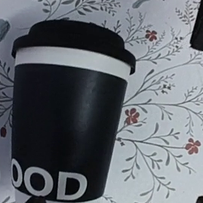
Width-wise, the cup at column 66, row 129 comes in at 2.7 inches.
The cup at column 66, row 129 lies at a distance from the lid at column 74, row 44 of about 1.9 inches.
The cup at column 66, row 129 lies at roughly 5.5 inches from the camera.
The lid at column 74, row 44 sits 5.5 inches from the camera.
